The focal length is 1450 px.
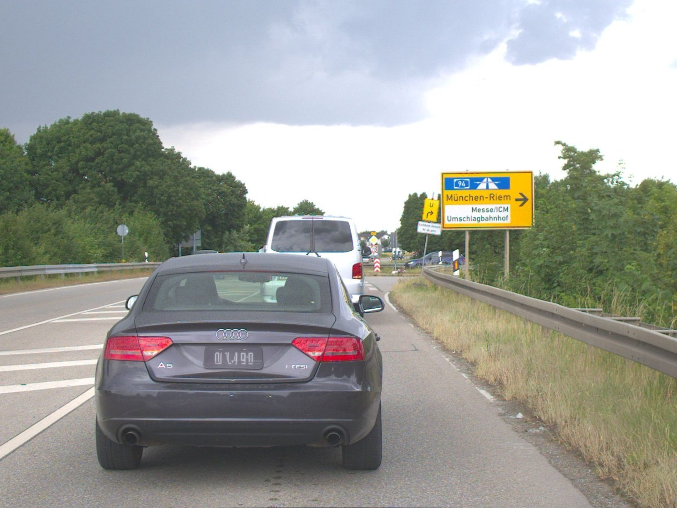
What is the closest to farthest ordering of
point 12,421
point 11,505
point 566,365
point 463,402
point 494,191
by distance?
1. point 11,505
2. point 12,421
3. point 463,402
4. point 566,365
5. point 494,191

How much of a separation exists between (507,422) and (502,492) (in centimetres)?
324

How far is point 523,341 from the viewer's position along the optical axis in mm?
17980

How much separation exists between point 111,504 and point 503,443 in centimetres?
350

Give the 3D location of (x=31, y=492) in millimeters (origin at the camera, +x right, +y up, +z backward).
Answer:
(-1821, -1411, -8603)

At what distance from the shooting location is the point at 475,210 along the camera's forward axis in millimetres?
37581

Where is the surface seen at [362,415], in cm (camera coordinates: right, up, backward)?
(14, -93, -839)

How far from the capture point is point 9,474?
9.30m

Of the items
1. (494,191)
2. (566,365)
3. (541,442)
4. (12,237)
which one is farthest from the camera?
(12,237)

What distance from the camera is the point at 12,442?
1073cm

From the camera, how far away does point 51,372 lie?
16172 millimetres

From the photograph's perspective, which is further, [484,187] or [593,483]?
[484,187]

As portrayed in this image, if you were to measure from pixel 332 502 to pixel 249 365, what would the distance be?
0.92m

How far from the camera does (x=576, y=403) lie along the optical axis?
11.9 metres

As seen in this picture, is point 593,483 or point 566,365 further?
point 566,365

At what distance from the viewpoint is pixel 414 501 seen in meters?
8.36

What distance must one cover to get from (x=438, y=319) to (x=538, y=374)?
1118cm

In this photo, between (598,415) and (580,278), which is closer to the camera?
(598,415)

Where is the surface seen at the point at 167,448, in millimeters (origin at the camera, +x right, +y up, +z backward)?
(-993, -1122, -8422)

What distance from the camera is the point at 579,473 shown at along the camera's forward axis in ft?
30.9

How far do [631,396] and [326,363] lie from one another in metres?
4.05

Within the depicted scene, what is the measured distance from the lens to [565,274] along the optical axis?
95.3 ft

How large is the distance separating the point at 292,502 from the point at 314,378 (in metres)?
0.74
